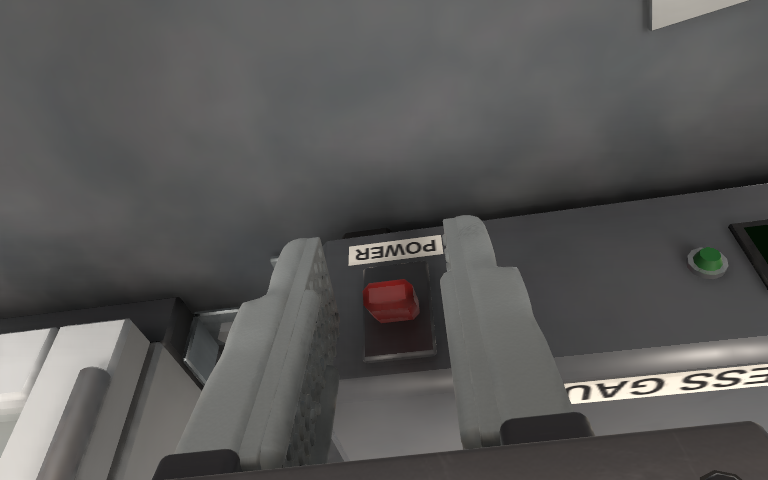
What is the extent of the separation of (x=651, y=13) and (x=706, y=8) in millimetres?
15

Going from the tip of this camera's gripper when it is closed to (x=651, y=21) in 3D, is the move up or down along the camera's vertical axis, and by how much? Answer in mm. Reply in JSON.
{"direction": "up", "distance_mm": 70}

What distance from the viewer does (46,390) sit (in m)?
0.189

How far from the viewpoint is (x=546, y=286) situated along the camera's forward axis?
17.2 cm

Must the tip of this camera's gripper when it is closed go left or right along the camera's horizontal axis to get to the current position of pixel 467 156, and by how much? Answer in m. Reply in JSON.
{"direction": "right", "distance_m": 0.028}

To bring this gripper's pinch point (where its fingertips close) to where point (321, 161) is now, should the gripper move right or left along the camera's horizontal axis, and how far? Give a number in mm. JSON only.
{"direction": "left", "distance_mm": 23}

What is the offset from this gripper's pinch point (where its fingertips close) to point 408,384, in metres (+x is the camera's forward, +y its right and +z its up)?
(0.006, 0.006, -0.033)

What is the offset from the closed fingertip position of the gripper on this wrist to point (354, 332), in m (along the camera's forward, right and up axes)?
(0.018, -0.011, -0.020)

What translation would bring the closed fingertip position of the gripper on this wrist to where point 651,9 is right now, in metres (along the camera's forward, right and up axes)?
(-0.002, 0.072, 0.072)

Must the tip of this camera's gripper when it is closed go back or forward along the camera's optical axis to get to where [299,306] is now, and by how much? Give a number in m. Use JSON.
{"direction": "back", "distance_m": 0.035}

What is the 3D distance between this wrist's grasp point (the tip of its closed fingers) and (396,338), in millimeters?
24

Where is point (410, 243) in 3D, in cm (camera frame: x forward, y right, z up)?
(19.3, 0.9, -0.1)

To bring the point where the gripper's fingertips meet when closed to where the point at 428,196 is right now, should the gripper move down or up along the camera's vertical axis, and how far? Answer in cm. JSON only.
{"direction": "up", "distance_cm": 2.5}

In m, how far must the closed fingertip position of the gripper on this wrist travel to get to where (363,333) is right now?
0.026

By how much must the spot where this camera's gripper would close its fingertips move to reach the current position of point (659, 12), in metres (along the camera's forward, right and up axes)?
(-0.002, 0.075, 0.072)

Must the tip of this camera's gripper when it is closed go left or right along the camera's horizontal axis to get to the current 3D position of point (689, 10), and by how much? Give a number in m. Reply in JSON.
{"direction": "right", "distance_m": 0.083}

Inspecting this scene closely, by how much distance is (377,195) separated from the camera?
0.203 metres

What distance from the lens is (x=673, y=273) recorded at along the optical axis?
6.58 inches
